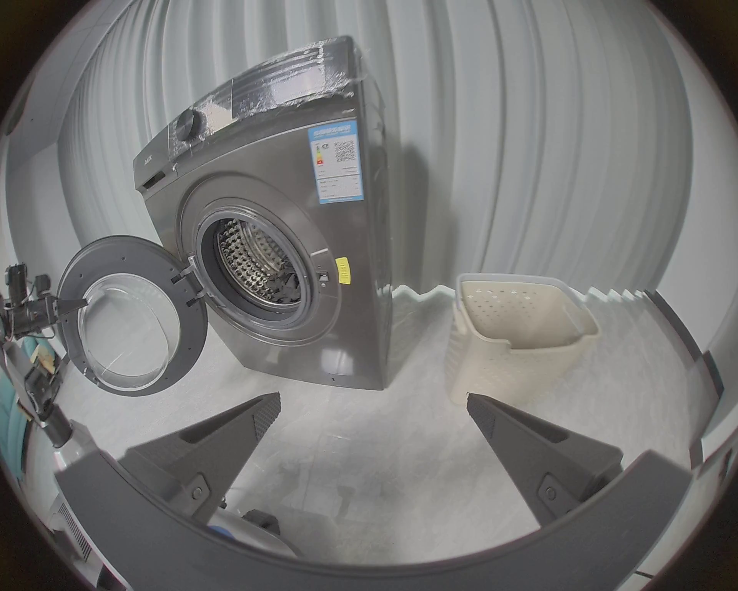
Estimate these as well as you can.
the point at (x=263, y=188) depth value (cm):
28.4
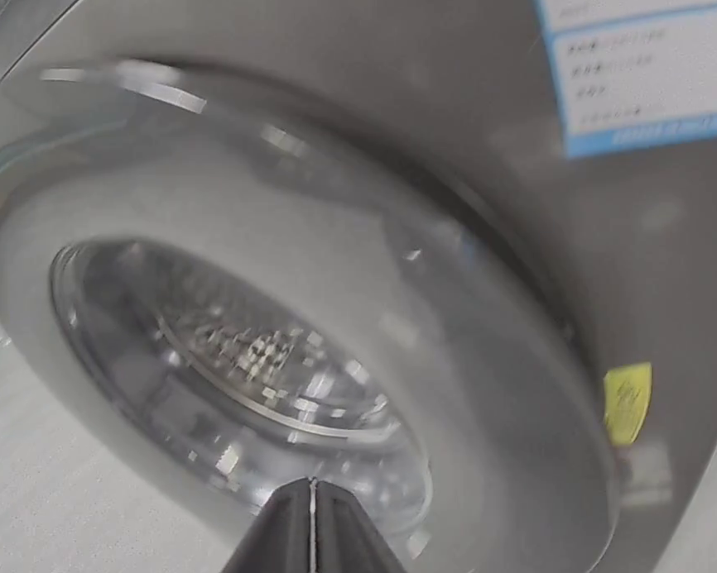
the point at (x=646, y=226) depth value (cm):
13.0
